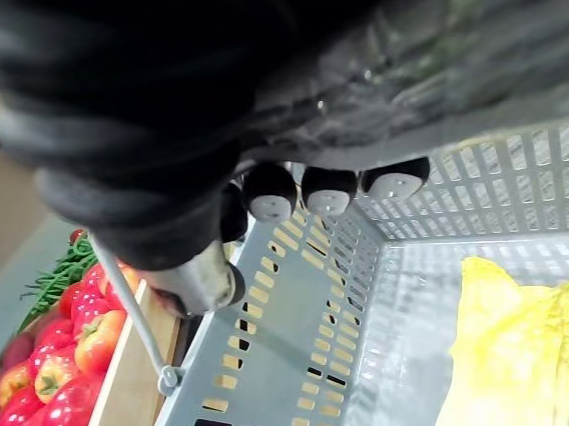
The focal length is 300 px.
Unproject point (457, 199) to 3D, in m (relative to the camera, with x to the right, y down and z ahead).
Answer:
(0.147, -0.011, 0.271)

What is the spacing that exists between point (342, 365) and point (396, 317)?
2.75 inches

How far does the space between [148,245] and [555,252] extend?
29.5cm

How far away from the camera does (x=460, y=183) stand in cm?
25.8

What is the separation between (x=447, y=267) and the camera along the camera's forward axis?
293 mm

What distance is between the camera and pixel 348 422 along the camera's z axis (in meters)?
0.257

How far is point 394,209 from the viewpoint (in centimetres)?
30.4

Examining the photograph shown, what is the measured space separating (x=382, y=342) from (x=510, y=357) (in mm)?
122

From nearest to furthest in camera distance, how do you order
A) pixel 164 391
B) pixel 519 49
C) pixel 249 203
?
pixel 519 49, pixel 249 203, pixel 164 391

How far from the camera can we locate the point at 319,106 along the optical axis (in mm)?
63

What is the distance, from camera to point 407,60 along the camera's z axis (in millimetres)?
53

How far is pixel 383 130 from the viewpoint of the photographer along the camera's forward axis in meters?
0.067

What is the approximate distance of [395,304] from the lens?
11.77 inches

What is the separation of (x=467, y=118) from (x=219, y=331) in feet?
0.519

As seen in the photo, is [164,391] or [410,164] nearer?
[410,164]

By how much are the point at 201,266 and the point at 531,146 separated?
234mm

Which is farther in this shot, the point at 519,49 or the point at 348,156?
the point at 348,156

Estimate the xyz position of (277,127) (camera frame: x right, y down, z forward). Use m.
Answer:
(-0.002, -0.019, 0.067)

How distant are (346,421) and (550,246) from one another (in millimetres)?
217

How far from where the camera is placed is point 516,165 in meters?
0.225

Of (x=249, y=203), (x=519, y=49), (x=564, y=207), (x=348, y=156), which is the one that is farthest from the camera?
(x=564, y=207)

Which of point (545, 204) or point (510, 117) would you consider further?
point (545, 204)

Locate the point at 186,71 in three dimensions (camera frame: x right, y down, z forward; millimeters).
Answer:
(-15, -22, 47)
